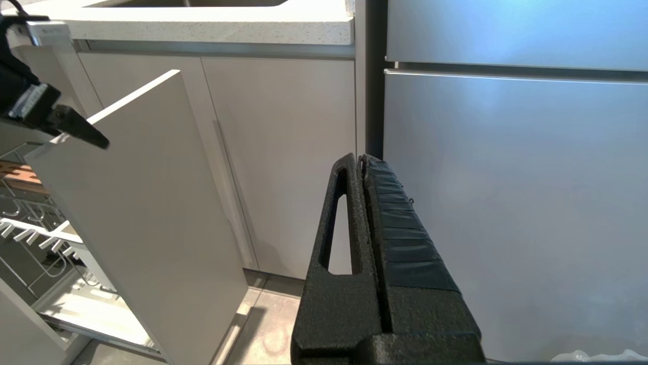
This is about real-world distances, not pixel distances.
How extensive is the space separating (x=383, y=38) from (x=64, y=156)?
18.96 inches

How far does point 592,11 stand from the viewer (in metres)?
0.37

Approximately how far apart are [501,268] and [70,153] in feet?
2.28

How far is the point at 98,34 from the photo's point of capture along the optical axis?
68.9cm

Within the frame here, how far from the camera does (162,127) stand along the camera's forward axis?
588 millimetres

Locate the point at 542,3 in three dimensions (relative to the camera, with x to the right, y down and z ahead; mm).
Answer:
(244, -200, 377)

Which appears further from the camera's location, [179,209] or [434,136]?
[179,209]

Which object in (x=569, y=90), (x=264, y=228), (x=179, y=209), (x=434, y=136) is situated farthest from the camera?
(x=264, y=228)

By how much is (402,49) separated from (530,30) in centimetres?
15.0

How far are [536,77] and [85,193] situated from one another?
1.999 feet

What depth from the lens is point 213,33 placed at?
1.974ft

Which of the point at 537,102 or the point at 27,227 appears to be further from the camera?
the point at 27,227

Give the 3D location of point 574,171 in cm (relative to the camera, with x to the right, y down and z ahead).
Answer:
(35.1, -1.5, 47.2)

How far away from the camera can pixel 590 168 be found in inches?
18.22

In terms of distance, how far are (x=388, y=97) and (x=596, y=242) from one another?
398mm

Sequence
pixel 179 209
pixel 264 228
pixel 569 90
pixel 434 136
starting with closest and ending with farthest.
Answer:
pixel 569 90 < pixel 434 136 < pixel 179 209 < pixel 264 228

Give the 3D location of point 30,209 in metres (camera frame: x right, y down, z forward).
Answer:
(-0.614, 0.057, 0.738)

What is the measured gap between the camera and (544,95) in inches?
16.86

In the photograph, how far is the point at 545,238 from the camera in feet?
1.81

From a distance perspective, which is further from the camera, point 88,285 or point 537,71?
point 88,285

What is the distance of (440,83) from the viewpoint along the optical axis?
46.2cm

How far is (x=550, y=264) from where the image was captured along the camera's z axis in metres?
0.58

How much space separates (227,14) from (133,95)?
8.58 inches
